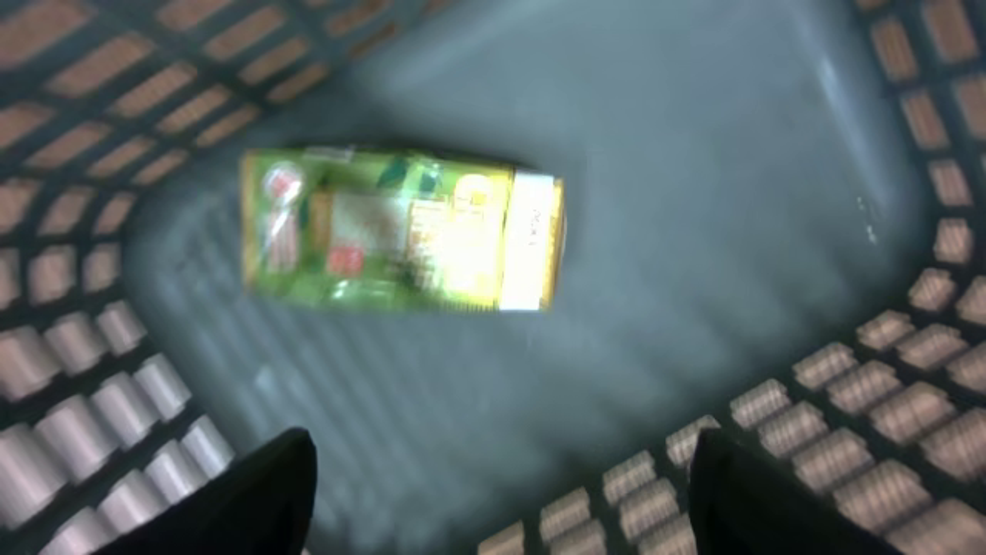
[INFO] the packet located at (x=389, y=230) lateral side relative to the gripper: Left
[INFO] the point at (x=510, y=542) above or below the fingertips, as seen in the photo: Below
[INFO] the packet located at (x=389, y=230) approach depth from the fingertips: 0.132 meters
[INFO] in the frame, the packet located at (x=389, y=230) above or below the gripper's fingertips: Above
